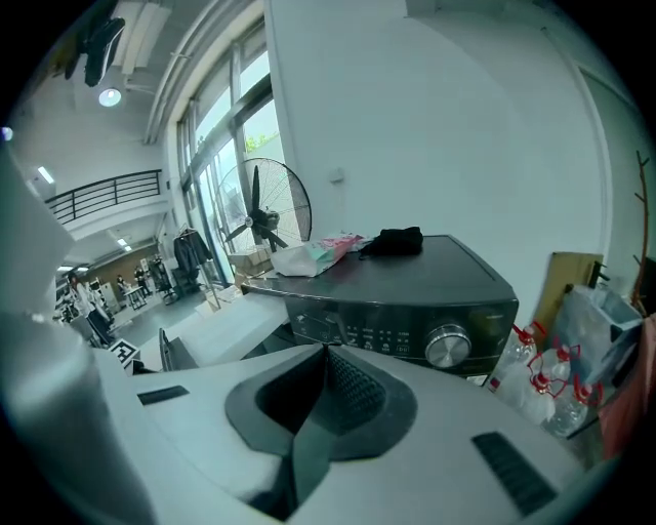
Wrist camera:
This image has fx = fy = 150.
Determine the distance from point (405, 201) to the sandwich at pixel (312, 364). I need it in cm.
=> not visible
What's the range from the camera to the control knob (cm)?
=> 15.9
